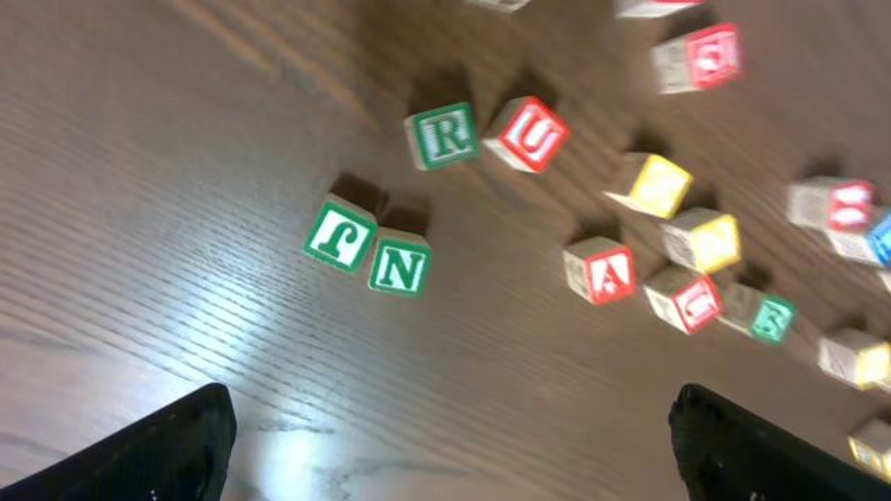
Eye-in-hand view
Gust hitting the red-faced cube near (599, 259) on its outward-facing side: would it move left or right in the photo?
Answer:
Left
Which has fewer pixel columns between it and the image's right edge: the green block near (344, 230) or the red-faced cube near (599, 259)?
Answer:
The red-faced cube
